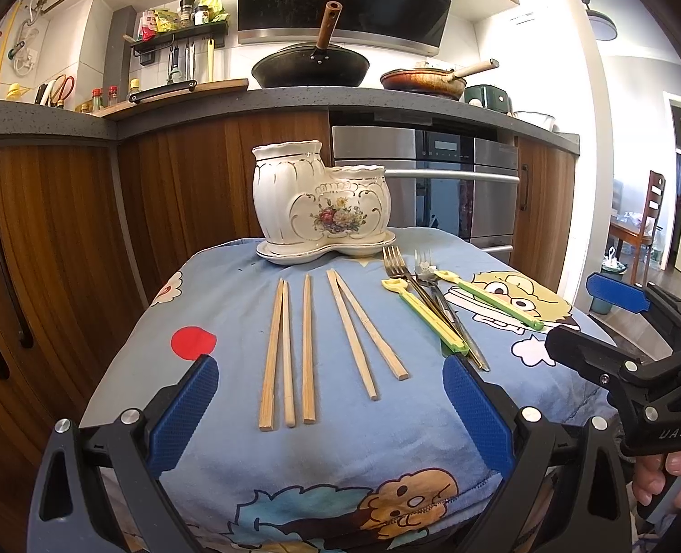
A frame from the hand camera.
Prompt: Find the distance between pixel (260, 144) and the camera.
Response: 50.3 centimetres.

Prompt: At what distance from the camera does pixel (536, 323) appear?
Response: 19.4 centimetres.

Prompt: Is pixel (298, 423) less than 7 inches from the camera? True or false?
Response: True.

